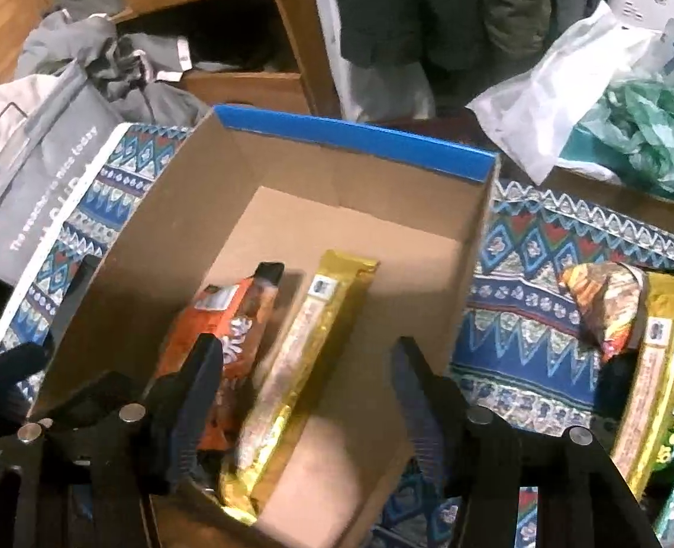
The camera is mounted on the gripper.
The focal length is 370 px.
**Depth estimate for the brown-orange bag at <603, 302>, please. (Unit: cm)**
20.8 centimetres

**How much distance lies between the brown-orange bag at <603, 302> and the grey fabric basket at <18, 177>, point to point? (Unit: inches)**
26.1 inches

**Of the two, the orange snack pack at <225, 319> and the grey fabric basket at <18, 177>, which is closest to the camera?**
the orange snack pack

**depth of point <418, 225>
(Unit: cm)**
29.9 centimetres

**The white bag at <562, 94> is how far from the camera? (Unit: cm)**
32.0 centimetres

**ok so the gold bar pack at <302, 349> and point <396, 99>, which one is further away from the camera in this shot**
point <396, 99>

